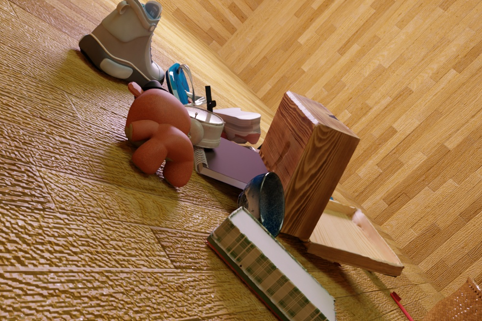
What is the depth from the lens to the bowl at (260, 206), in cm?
77.3
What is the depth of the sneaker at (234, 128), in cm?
123.0
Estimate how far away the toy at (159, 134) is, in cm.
65.6
